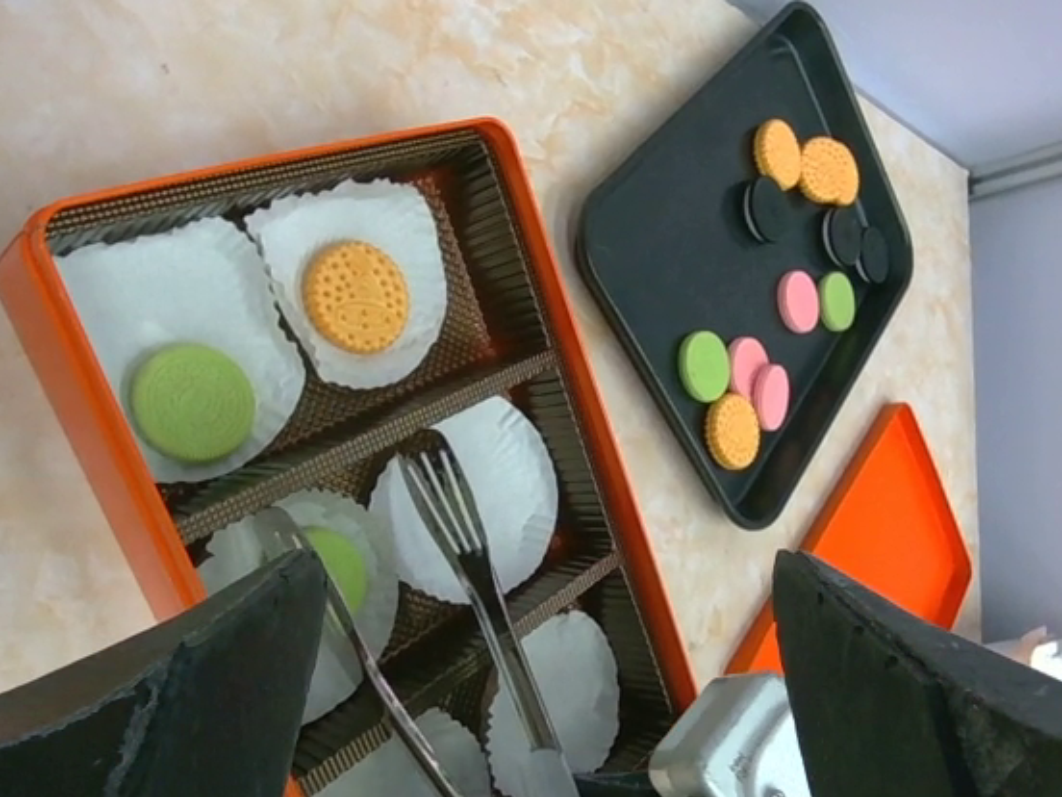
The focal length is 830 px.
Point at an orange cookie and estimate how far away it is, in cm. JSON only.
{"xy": [356, 293], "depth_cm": 35.2}
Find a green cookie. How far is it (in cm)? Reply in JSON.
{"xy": [191, 403], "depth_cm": 30.5}
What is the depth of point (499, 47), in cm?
43.2
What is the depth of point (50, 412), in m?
0.29
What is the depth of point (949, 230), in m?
0.81
